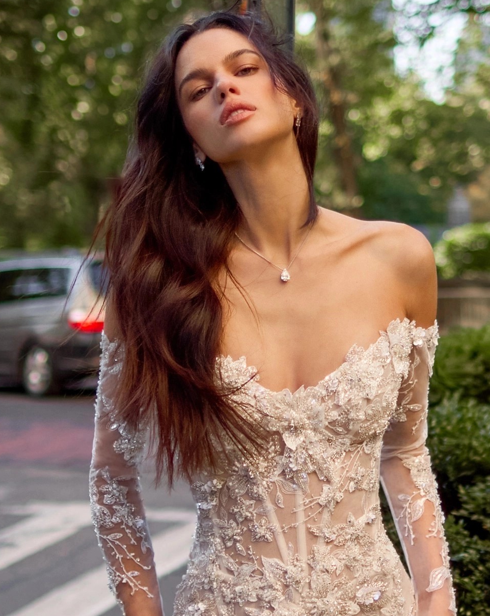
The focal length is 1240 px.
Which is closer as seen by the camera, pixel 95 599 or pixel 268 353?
pixel 268 353

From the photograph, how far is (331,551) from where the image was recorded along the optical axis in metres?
2.11

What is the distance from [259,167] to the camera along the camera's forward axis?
2.29m

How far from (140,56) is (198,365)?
98.2 ft

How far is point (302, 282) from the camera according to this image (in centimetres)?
224

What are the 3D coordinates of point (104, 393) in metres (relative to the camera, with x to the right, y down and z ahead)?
(-0.25, 0.15, 2.23)

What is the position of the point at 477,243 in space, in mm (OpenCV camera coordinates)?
(6011, -1666, 31931)

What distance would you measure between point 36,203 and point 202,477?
35593 millimetres

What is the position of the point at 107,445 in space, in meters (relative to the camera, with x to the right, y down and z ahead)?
(-0.25, 0.25, 2.23)

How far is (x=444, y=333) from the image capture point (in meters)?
5.62

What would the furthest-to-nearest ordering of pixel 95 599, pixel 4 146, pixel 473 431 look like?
pixel 4 146
pixel 95 599
pixel 473 431

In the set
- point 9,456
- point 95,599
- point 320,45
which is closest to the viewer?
point 95,599

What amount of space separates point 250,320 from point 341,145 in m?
24.7

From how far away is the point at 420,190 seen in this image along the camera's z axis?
58137mm

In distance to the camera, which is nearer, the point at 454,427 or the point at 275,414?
the point at 275,414

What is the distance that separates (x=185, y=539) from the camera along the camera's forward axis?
860 cm

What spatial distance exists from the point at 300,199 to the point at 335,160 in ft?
92.5

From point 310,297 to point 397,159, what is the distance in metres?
33.7

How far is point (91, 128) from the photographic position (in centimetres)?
3206

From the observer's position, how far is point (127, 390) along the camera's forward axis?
217cm

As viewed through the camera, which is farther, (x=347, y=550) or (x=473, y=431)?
(x=473, y=431)

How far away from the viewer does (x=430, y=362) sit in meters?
2.37

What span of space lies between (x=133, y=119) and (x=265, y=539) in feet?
2.94
